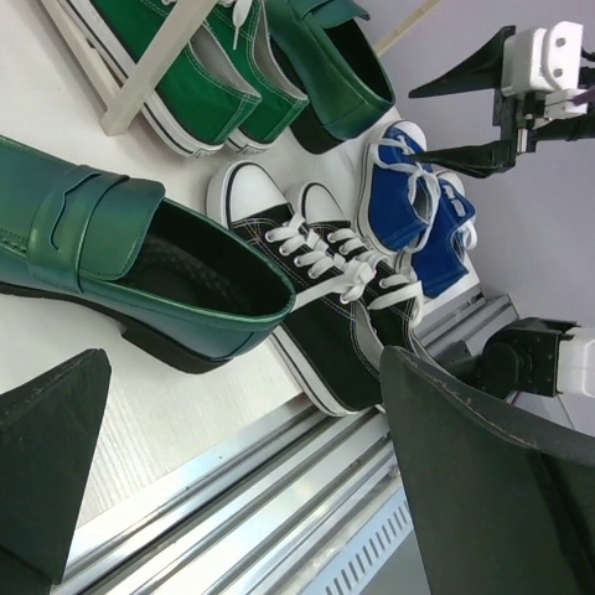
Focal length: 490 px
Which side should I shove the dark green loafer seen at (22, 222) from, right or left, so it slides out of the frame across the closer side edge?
right

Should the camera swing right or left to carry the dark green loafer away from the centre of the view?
right

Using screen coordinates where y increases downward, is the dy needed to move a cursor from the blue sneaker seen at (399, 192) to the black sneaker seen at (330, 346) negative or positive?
positive

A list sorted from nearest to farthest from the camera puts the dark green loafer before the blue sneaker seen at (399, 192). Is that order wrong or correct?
correct

